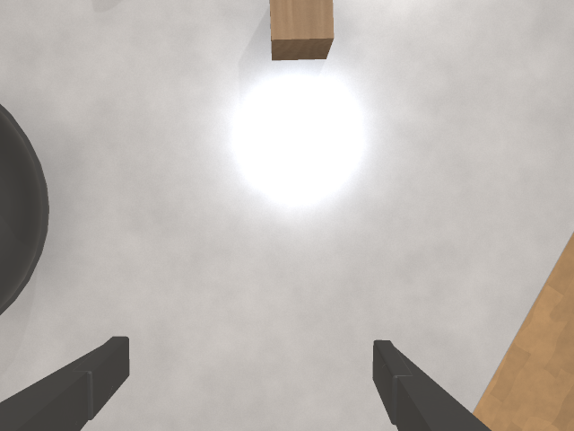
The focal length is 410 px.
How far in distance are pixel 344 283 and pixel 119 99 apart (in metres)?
0.21

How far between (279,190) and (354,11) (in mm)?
138

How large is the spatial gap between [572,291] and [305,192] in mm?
1274

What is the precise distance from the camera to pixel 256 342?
30.2 cm

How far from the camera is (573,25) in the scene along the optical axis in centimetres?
29.8

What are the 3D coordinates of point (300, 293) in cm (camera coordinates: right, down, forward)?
(0.9, 5.7, 30.1)

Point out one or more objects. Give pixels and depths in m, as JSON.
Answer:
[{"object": "cube", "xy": [301, 29], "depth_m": 0.255}]

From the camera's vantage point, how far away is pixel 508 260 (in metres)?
0.30

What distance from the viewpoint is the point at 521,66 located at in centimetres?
29.9

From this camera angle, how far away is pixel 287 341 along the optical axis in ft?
0.99

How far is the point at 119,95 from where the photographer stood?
292 mm

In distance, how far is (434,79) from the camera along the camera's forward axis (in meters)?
0.30

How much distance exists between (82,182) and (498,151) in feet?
0.98

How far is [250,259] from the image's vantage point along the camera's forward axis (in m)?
0.30

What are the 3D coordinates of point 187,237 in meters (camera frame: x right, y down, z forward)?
(-0.071, 0.016, 0.297)
